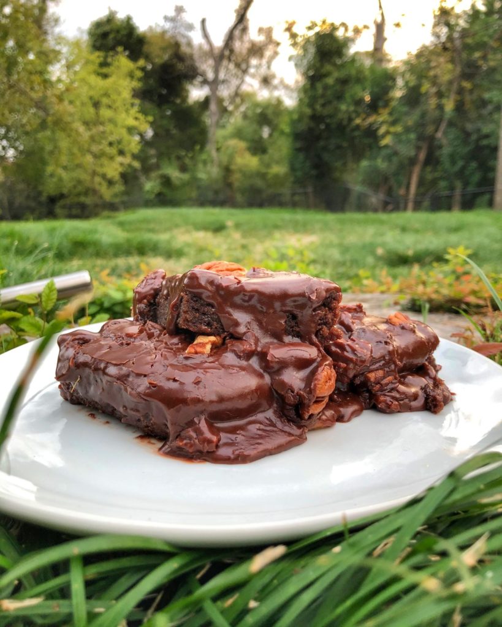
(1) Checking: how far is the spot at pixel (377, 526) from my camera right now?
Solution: 25.4 cm
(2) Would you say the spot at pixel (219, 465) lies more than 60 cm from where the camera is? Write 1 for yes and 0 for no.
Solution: 0
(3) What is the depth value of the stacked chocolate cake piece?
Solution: 27.2 cm
